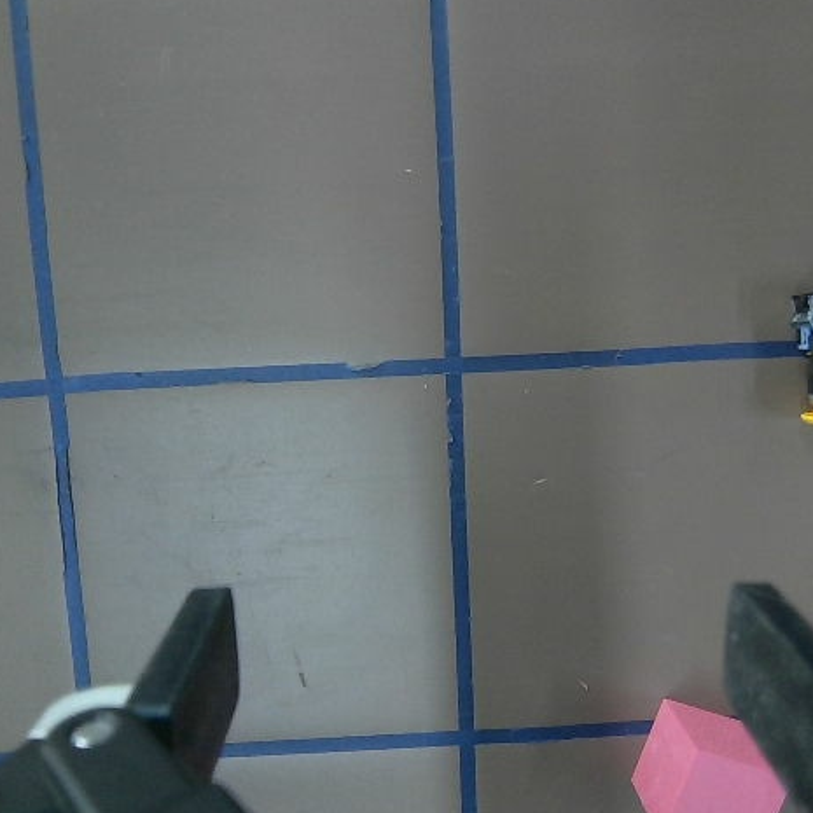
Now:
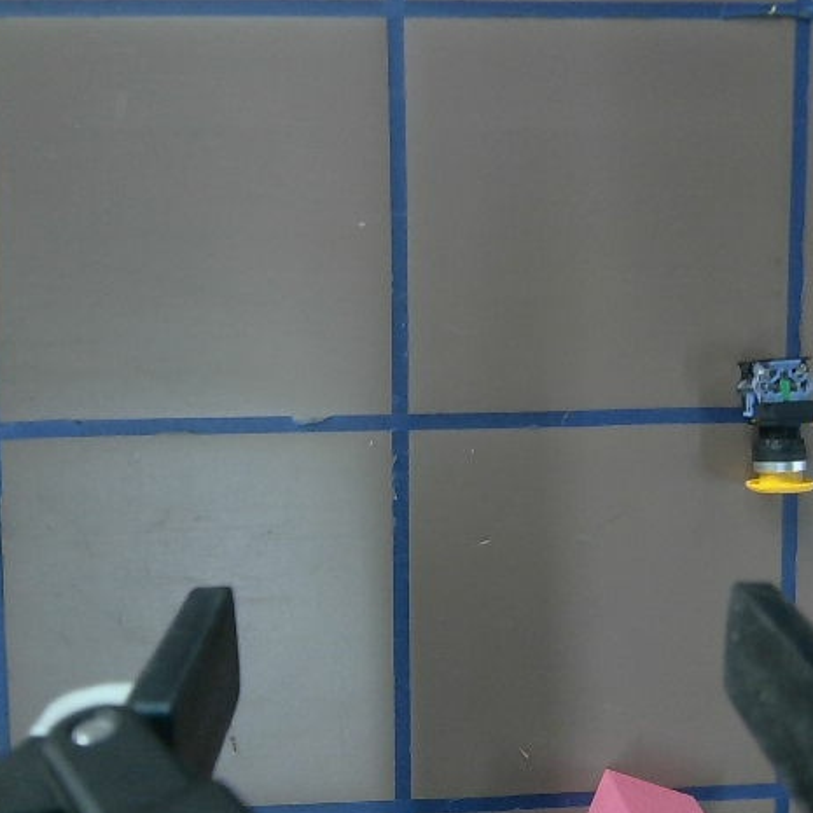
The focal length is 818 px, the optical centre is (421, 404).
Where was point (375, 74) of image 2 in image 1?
[418, 13]
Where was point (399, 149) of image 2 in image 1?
[445, 90]
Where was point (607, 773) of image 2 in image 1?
[665, 703]
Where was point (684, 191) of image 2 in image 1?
[736, 121]
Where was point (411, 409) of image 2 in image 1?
[464, 353]
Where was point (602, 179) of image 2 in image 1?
[652, 112]
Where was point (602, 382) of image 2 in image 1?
[654, 319]
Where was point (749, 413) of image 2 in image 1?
[804, 346]
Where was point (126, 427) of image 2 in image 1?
[186, 378]
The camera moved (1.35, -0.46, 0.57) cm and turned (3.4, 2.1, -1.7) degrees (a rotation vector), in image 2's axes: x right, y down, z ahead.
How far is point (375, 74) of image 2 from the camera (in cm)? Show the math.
Same point in image 1: (418, 13)
Lens distortion: small
With the camera's turn undone = (418, 13) rotated by (-3.4, -2.1, 1.7) degrees = (399, 71)
Disparity in x = 399 - 375 = 24 px
Pixels from centre = 399 - 421 = -22 px
Depth = (focal length * move right - pixels from centre * move ahead) / disparity = (818 * 1.35 - (-22) * 0.57) / 24 = (1104.3 - (-12.54)) / 24 = 1116.84 / 24 = 46.5 cm
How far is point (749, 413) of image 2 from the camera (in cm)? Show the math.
Same point in image 1: (804, 346)
Lens distortion: small
With the camera's turn undone = (804, 346) rotated by (-3.4, -2.1, 1.7) degrees = (768, 406)
Disparity in x = 768 - 749 = 19 px
Pixels from centre = 768 - 421 = 347 px
Depth = (focal length * move right - pixels from centre * move ahead) / disparity = (818 * 1.35 - 347 * 0.57) / 19 = (1104.3 - 197.79) / 19 = 906.51 / 19 = 47.7 cm
